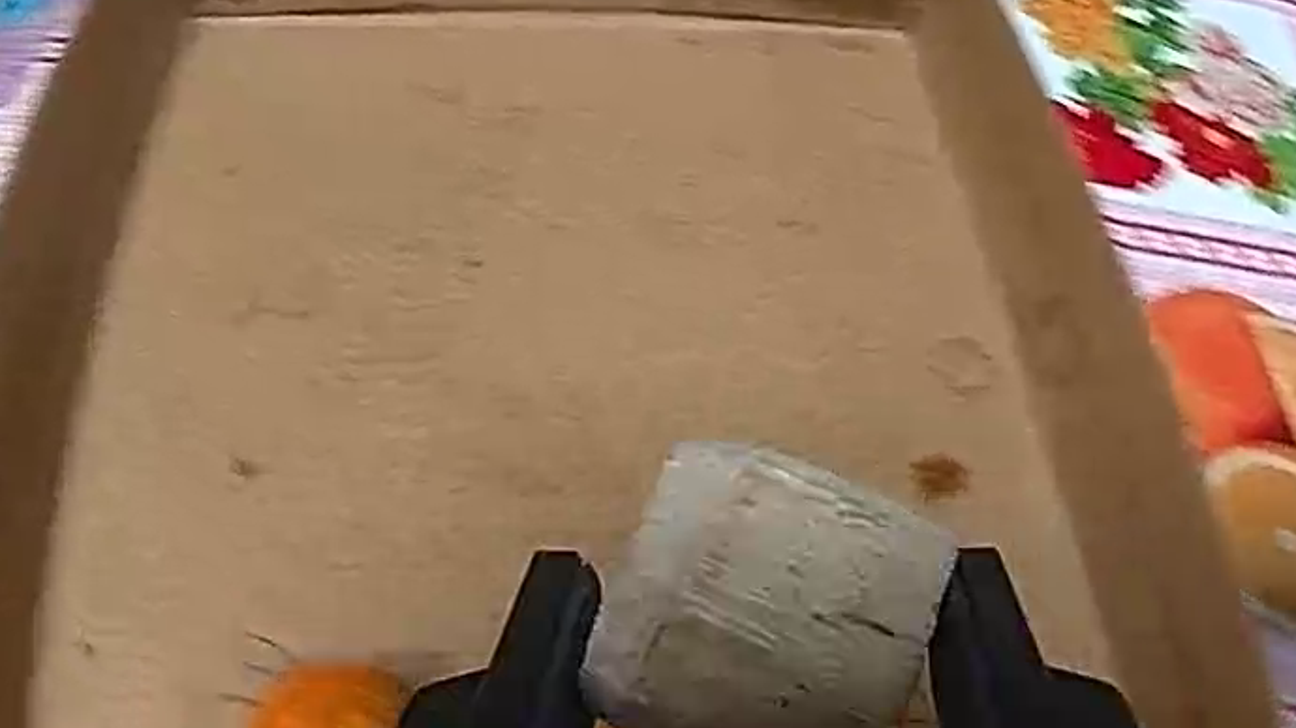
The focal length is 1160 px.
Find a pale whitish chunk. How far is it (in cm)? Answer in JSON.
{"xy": [772, 601], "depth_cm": 10.0}
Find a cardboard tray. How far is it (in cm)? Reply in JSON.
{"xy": [417, 203], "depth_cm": 23.9}
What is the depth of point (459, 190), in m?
0.243
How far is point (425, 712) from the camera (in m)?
0.094
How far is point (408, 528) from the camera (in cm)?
19.2
